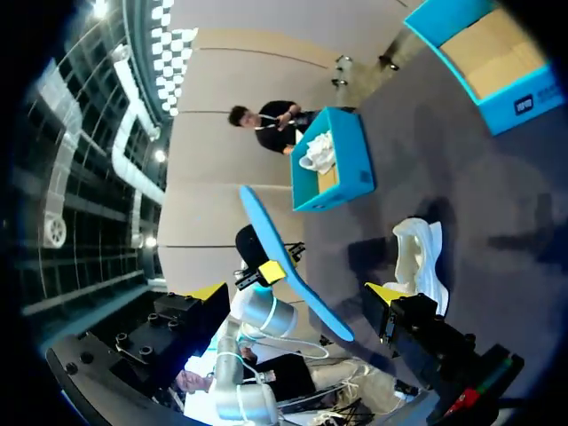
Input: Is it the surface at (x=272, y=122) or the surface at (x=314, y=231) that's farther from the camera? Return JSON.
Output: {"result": "surface at (x=272, y=122)"}
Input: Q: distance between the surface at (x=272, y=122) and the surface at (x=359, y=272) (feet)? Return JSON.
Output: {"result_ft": 4.9}
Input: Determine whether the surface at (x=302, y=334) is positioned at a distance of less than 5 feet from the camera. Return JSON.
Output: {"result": false}
